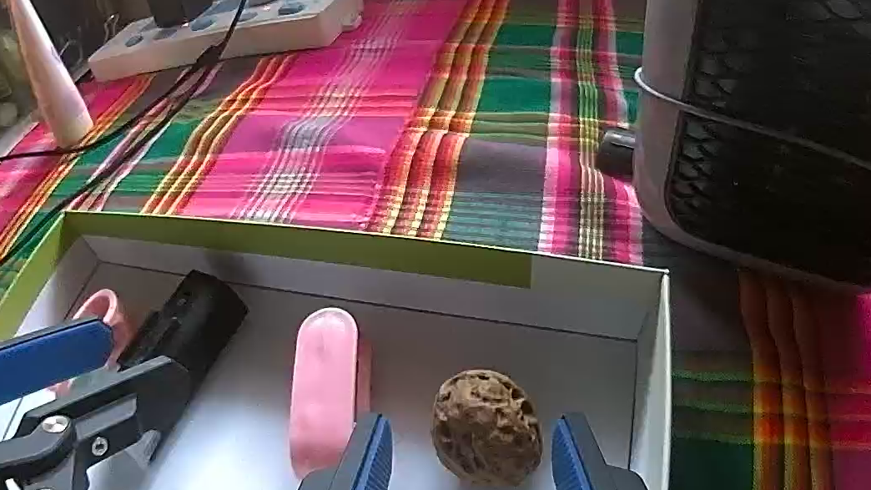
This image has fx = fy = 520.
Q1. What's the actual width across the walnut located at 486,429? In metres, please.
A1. 0.026 m.

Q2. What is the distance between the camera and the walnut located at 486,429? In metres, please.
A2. 0.119 m.

